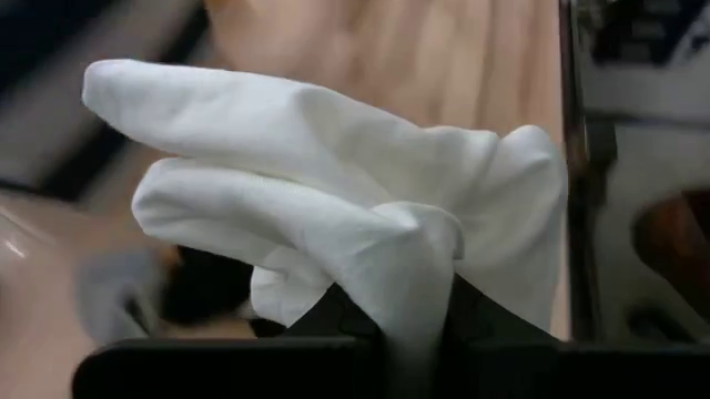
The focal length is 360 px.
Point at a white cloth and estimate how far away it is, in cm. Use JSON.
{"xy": [388, 220], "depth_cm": 7.7}
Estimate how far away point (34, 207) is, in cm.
45.3
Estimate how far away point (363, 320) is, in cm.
6.3
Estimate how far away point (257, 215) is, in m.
0.093
